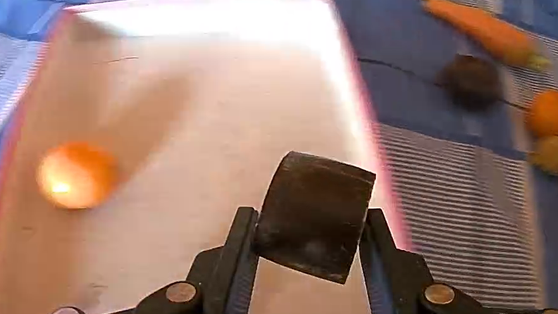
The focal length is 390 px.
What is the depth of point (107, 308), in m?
0.142
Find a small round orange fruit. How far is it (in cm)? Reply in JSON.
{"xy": [75, 175], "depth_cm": 15.3}
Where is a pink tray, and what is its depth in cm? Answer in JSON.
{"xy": [210, 56], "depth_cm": 24.7}
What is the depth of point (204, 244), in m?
0.170
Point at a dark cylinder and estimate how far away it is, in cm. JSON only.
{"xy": [313, 223], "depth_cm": 10.0}
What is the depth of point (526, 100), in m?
0.266
